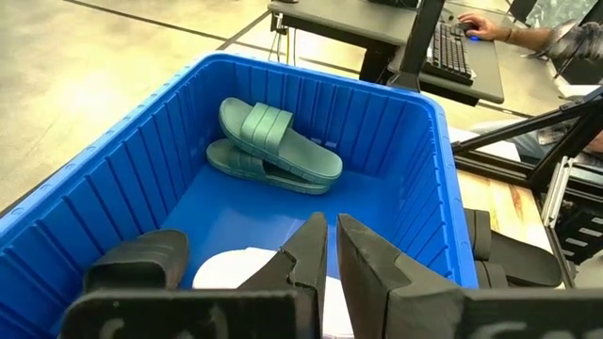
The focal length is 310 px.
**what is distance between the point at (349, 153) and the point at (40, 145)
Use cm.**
185.4

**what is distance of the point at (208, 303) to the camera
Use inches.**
1.4

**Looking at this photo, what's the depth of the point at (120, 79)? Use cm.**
217.0

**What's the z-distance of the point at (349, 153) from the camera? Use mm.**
633

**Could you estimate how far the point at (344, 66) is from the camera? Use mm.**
2698

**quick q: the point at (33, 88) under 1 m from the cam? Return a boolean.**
false

